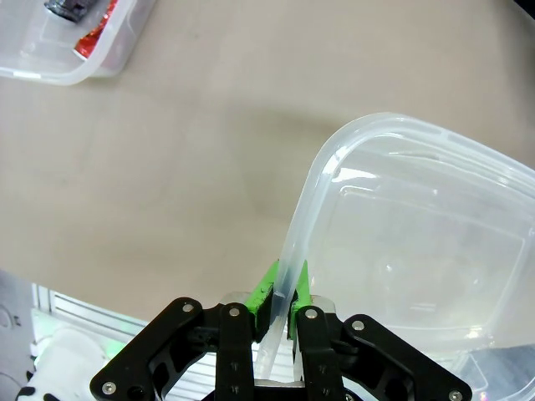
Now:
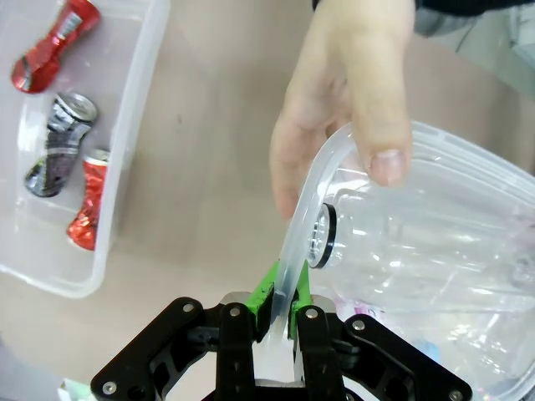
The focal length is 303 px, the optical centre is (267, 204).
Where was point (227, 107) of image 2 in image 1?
out of view
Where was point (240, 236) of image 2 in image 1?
[260, 75]
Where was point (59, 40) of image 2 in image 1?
out of view
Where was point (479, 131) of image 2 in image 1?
[493, 32]
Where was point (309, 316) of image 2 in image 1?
on the gripper
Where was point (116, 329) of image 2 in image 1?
[97, 195]
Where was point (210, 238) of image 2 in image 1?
[226, 74]
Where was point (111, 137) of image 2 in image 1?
out of view
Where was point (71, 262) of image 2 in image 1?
[64, 108]
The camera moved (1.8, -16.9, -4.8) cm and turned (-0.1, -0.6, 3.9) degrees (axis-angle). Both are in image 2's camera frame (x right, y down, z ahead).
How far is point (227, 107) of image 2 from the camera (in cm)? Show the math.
Same point in image 1: out of view, so can't triangulate
Depth ≈ 31.0 cm
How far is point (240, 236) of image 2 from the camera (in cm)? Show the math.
Same point in image 1: (260, 75)
Lens distortion: too large to triangulate
Depth ≈ 34.1 cm
